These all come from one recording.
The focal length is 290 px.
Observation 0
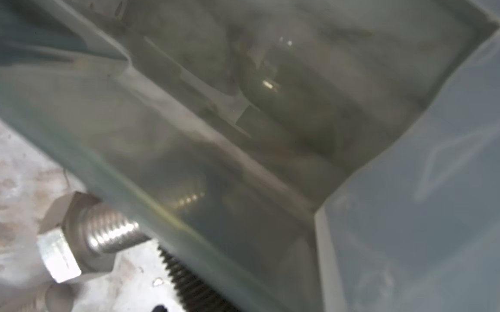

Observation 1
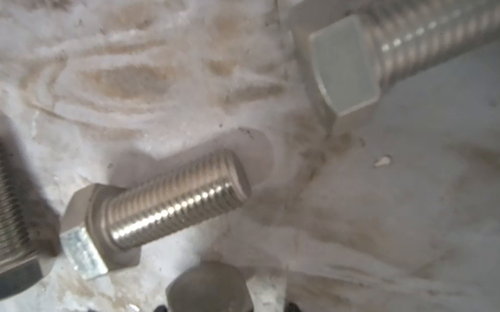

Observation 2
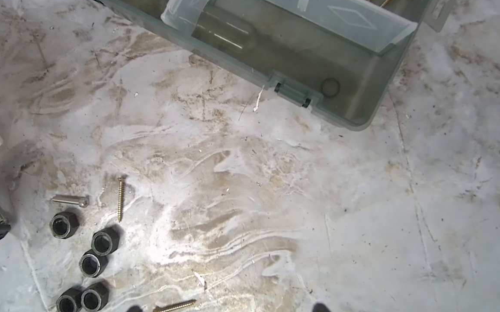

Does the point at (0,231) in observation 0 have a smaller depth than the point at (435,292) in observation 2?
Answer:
Yes.
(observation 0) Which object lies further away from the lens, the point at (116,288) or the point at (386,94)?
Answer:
The point at (116,288).
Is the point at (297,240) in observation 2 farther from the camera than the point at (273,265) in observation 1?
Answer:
Yes.
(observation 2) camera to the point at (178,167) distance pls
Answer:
About 25.5 cm.
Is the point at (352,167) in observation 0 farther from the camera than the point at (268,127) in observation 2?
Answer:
No.
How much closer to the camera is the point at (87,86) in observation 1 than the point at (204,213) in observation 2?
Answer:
17.0 cm.
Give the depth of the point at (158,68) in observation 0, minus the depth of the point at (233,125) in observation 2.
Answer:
-16.6 cm.
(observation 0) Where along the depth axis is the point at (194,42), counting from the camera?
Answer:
About 8.3 cm.
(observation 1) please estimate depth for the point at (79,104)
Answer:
About 8.7 cm.
